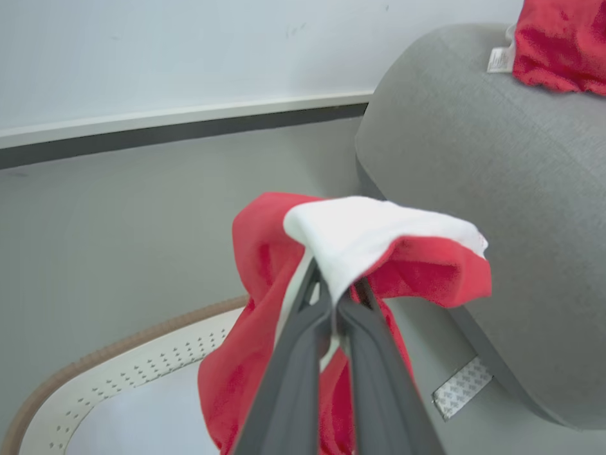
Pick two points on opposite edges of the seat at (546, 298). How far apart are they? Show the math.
Real size ≈ 40.4 cm
Endpoints: (546, 90), (546, 419)
Size in pixels = 419 - 90 = 329 px
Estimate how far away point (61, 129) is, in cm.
48.0
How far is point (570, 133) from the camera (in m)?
0.325
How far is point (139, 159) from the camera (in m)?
0.563
